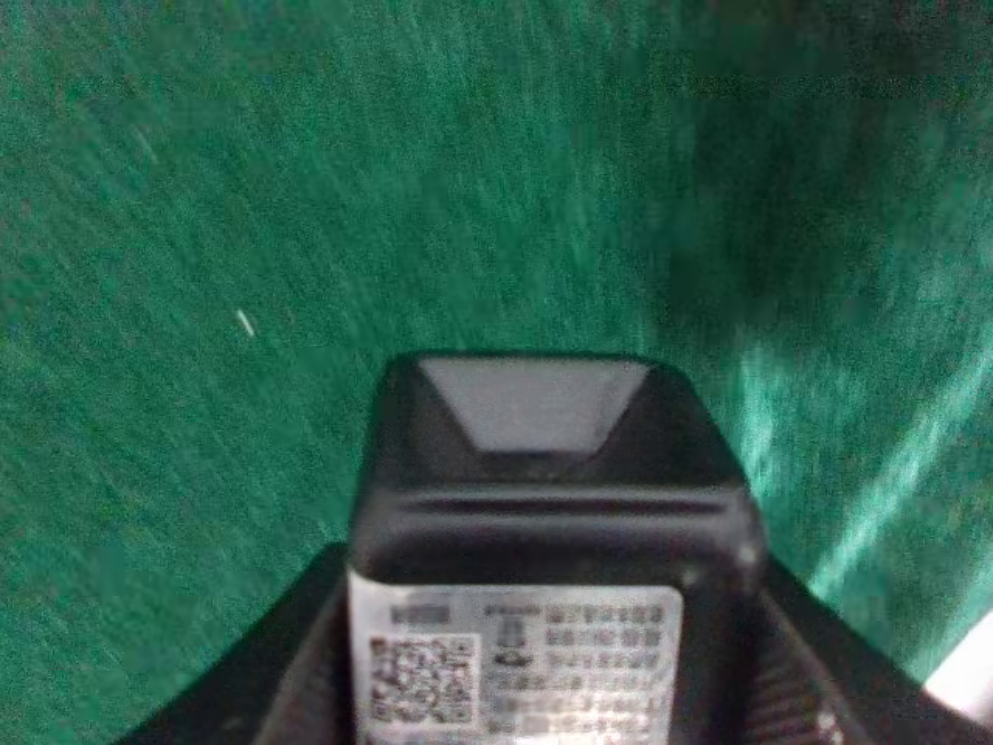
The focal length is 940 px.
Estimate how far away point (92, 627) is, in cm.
27.8
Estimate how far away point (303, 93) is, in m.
0.218
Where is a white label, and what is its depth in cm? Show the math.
Pixel: (456, 663)
Edges: (352, 658), (677, 658)
Size in the image = 677 − 352 = 325 px
Actual size ≈ 3.2 cm
Distance from the camera = focal length × actual size / size in the image = 940 × 3.2 / 325 = 9.3 cm
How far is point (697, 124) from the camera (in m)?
0.221
